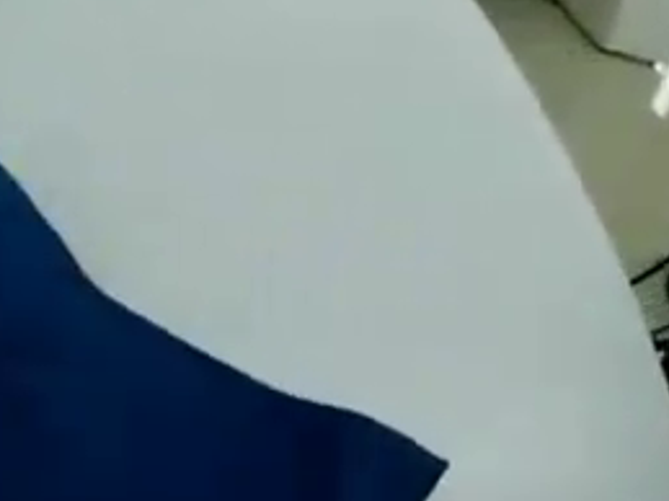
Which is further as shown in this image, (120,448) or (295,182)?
(295,182)

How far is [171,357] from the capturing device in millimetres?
159

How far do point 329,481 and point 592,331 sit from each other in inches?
4.96

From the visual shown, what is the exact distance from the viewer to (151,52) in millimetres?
315

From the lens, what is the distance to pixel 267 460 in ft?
0.439

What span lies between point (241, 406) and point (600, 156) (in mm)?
1847

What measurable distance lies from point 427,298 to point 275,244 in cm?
6.2

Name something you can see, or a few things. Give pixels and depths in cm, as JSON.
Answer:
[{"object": "pale floor", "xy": [641, 161], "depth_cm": 172.1}, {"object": "counter", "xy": [241, 58], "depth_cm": 31.0}]

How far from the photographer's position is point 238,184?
0.233 metres

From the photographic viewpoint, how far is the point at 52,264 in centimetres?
18.3

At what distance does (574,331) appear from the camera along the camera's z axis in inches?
7.58

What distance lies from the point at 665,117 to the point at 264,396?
2374 mm

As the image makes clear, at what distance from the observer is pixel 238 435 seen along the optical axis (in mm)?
141

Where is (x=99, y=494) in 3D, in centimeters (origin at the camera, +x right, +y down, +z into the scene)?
(-6.3, 6.4, 12.5)

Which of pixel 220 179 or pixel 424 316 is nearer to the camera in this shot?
pixel 424 316

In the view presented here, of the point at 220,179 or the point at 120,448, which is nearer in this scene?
the point at 120,448

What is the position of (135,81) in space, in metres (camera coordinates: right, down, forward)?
(-0.113, -0.099, 0.290)

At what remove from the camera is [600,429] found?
0.162 metres
